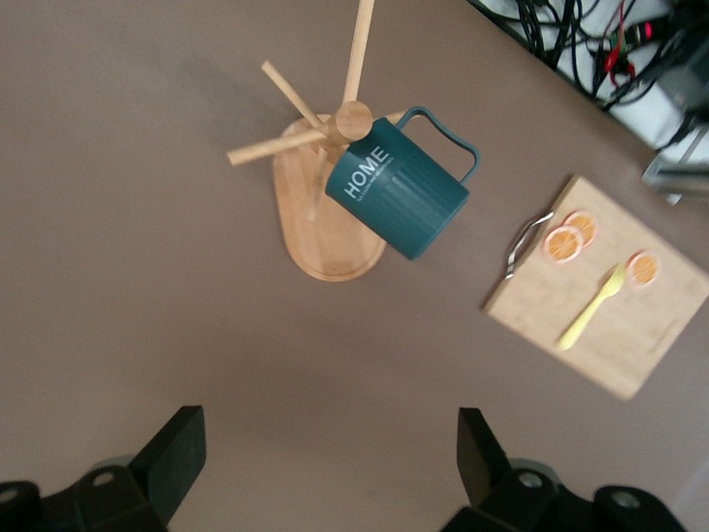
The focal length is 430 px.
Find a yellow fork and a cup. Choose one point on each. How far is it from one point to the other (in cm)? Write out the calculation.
Yellow fork: pixel (589, 310), depth ≈ 66.5 cm
Cup: pixel (398, 190), depth ≈ 32.7 cm
Difference across the image ≈ 35.3 cm
Depth difference = 66.5 − 32.7 = 33.8 cm
Total distance = √(difference across the image² + depth difference²) = √(35.3² + 33.8²) = 48.9 cm
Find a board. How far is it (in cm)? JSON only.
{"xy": [653, 331], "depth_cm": 70.5}
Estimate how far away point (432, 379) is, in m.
0.665
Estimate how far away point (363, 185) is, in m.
0.332
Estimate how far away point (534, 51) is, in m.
0.576
